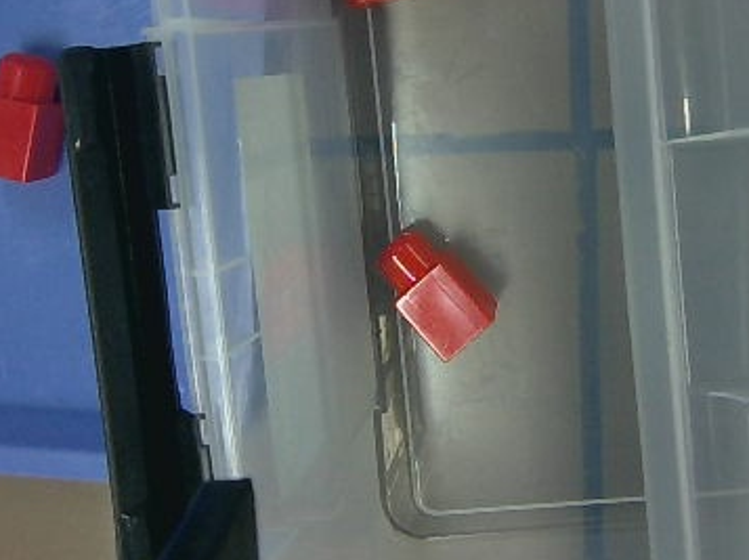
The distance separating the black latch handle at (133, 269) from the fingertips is 18.9 centimeters.
